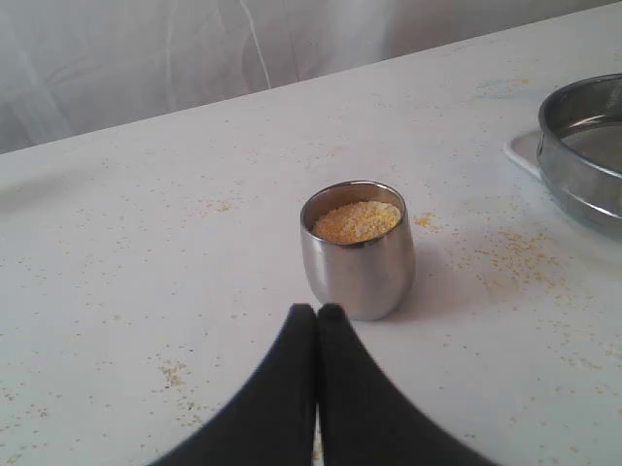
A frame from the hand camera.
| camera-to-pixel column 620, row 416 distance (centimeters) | 24.4 |
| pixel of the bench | column 147, row 243 |
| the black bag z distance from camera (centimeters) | no black bag in this image |
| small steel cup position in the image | column 360, row 268 |
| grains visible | true |
